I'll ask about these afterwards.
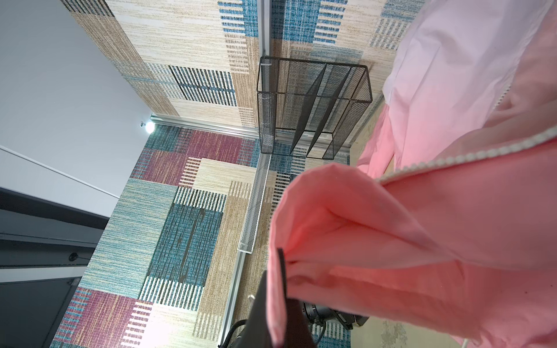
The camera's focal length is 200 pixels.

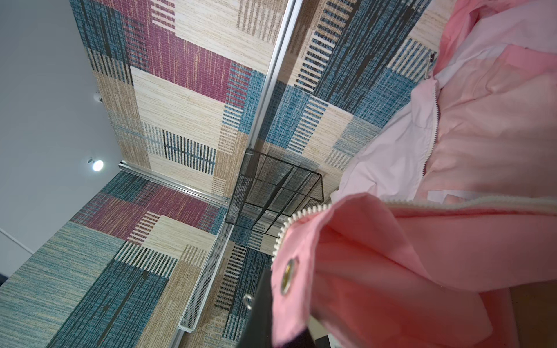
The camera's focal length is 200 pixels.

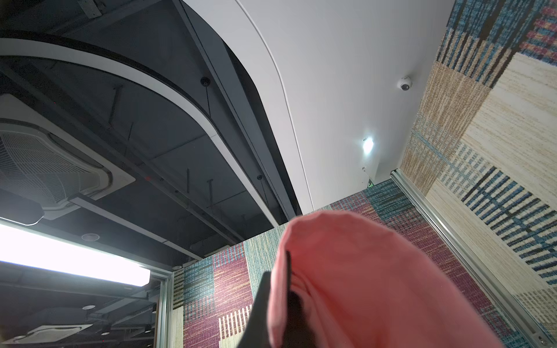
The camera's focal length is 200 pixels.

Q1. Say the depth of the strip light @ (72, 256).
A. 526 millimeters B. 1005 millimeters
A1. A. 526 millimeters

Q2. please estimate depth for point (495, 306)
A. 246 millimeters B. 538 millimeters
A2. B. 538 millimeters

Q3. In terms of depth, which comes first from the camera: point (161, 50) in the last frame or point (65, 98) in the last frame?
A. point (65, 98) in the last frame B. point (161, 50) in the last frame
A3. A. point (65, 98) in the last frame

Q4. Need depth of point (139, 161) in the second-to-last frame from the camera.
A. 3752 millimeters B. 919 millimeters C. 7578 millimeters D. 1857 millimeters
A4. B. 919 millimeters

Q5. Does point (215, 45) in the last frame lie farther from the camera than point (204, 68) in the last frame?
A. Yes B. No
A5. B. No

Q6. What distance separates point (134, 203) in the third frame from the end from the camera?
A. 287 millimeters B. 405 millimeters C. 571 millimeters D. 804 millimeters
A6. D. 804 millimeters

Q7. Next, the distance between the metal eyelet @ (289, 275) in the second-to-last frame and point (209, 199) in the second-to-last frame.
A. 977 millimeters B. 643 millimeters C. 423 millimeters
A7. A. 977 millimeters

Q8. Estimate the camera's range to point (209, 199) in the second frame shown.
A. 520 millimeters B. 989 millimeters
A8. B. 989 millimeters

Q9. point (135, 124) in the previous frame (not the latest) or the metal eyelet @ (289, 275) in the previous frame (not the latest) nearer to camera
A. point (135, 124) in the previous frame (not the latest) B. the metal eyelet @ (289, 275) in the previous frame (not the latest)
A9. B. the metal eyelet @ (289, 275) in the previous frame (not the latest)

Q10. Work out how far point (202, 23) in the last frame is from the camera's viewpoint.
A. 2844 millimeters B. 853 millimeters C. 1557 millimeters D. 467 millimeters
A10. C. 1557 millimeters

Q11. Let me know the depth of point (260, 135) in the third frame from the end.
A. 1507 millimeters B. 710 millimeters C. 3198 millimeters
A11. B. 710 millimeters

